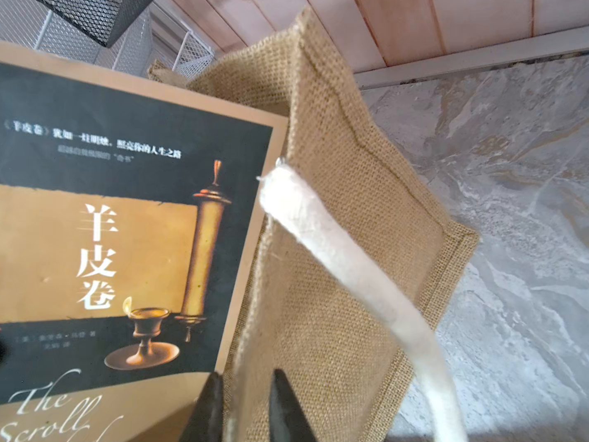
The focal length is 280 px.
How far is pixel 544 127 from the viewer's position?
0.866 ft

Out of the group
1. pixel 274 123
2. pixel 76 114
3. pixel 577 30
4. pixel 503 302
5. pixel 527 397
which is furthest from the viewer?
pixel 577 30

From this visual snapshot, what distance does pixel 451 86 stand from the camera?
320 mm

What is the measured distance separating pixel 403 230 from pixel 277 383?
130mm

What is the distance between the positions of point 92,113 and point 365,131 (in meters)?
0.106

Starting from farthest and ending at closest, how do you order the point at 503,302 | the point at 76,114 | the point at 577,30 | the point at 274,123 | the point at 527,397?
the point at 577,30, the point at 503,302, the point at 527,397, the point at 274,123, the point at 76,114

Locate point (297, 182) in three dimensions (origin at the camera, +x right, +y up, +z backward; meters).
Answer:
(0.000, 0.012, -0.093)

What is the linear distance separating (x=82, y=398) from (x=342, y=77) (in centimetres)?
15.2

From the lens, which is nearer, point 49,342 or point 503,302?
point 49,342

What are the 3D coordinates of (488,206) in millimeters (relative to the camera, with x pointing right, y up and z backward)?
(162, 11, -268)

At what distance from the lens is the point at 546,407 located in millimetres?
214

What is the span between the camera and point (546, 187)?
0.251 metres

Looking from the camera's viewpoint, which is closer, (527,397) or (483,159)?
(527,397)

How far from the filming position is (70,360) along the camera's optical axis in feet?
0.302

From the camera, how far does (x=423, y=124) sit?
12.78 inches

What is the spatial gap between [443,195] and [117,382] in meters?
0.295

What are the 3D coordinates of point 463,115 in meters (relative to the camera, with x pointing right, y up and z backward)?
(0.160, 0.095, -0.304)

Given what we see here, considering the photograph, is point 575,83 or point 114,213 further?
point 575,83

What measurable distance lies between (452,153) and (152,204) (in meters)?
0.293

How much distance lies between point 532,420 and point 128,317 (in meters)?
0.268

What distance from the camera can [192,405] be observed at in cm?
10.3

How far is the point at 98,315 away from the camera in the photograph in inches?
3.65

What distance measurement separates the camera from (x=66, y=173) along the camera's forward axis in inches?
3.01
